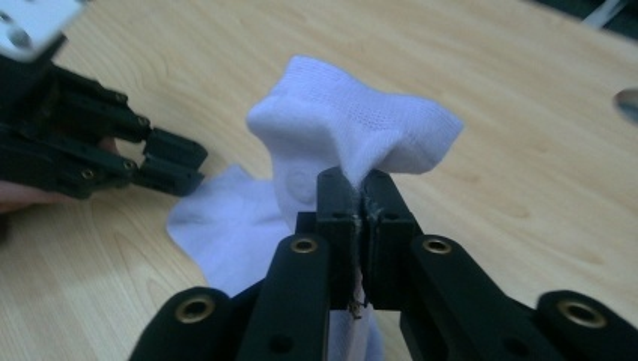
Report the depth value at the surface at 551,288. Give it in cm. 21.2 centimeters
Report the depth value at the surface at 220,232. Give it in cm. 23.7 centimeters
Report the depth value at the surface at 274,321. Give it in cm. 5.1 centimeters
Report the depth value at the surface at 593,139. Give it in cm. 27.4 centimeters
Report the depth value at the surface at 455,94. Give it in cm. 30.5 centimeters
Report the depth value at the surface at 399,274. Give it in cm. 7.6 centimeters
